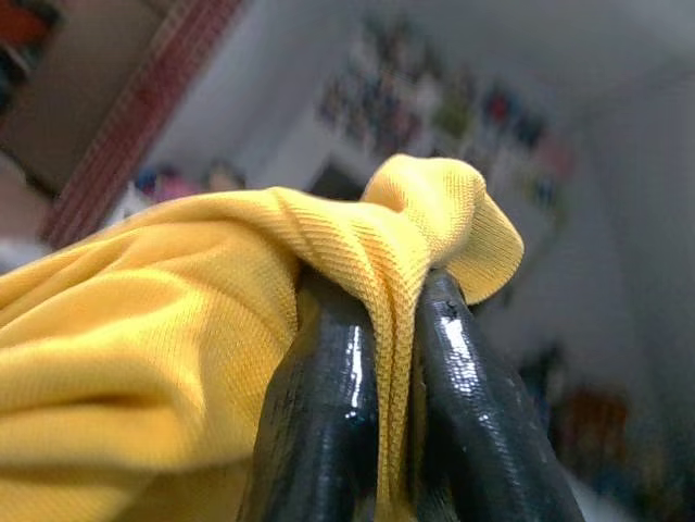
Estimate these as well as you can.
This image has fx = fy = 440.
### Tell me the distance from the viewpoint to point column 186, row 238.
93 mm

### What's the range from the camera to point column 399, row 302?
66 mm

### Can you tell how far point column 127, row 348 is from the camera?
69 mm

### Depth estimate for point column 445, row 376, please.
58 mm

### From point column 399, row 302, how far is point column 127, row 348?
44 mm

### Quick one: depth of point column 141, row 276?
84 mm

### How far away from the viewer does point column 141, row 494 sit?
72 mm

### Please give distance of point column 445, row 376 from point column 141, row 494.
55 mm

